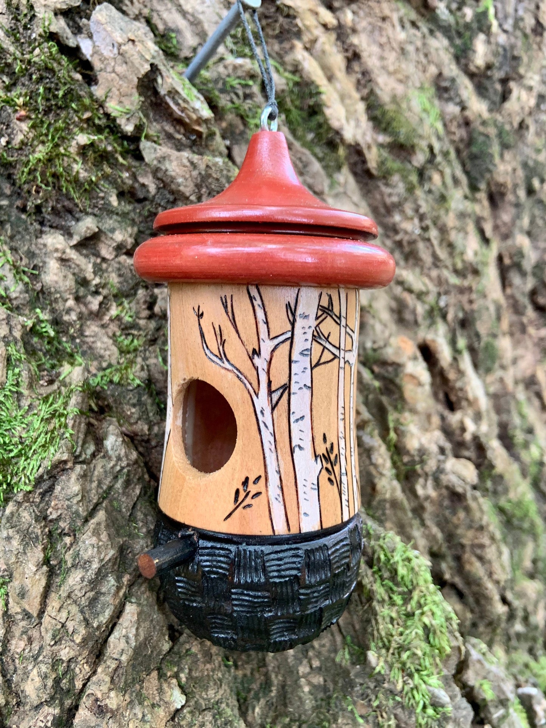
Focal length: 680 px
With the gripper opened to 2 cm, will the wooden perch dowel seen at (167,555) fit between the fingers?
Yes.
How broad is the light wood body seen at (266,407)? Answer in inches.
2.3 in.
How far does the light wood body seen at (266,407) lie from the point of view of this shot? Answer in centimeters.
21.2 cm.
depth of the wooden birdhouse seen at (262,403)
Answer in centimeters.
21.2 cm.
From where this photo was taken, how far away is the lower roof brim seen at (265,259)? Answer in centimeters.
19.6 cm.
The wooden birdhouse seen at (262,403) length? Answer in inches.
6.4 in.
